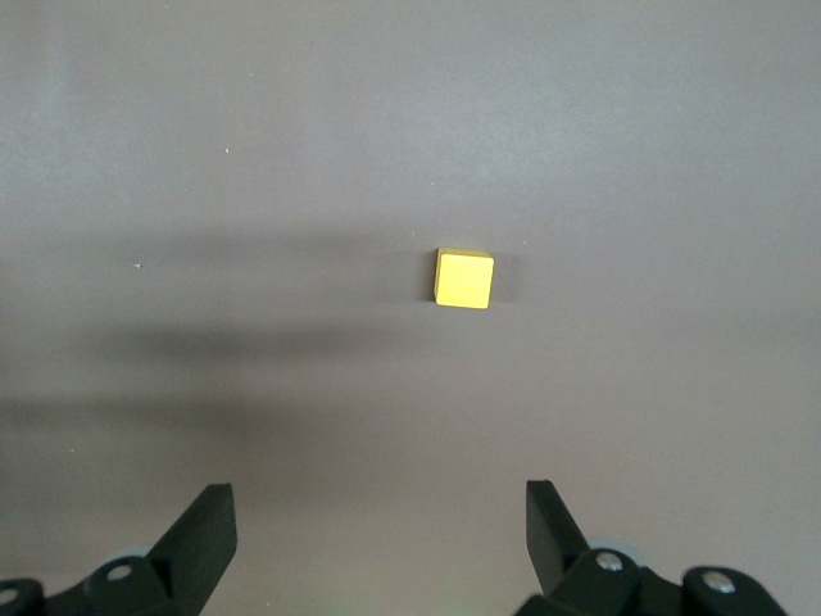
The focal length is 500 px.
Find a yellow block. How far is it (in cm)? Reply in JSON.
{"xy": [463, 279], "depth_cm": 48.1}
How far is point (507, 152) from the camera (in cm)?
48.8
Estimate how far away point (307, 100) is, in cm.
47.6
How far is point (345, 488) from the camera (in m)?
0.581
